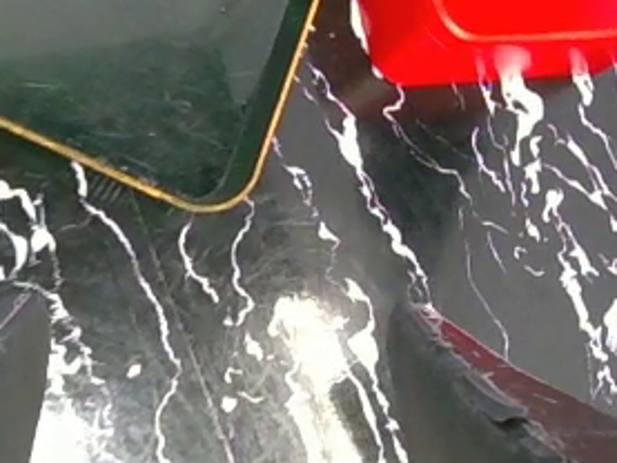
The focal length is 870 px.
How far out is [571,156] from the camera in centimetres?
54.4

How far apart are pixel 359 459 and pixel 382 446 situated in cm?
1.4

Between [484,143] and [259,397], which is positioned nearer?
[259,397]

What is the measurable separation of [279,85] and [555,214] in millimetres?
195

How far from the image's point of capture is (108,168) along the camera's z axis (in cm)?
38.5

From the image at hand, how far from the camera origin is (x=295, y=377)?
43.3cm

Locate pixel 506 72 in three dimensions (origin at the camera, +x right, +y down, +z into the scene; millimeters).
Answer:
(114, -93, 515)

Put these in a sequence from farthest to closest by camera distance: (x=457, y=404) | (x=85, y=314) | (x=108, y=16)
(x=108, y=16), (x=85, y=314), (x=457, y=404)

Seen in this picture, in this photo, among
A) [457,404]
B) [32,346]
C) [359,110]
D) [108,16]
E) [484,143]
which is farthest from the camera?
[484,143]

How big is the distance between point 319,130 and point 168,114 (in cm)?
8.6

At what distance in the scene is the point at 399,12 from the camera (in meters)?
0.461

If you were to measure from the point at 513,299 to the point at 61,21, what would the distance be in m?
0.288

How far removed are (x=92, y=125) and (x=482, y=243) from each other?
228 mm

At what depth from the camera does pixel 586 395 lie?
0.512m

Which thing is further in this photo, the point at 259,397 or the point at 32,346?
the point at 259,397

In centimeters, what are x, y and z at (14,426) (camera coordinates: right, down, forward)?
(-4.4, 2.9, 12.7)

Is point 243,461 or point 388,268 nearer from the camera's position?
point 243,461

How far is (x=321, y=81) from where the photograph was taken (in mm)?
475

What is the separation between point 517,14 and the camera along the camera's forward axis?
1.523ft

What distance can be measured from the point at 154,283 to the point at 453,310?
16.9cm

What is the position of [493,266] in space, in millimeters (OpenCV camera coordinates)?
(103, 19, 501)

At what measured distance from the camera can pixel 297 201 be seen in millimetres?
453

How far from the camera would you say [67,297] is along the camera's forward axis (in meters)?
0.390
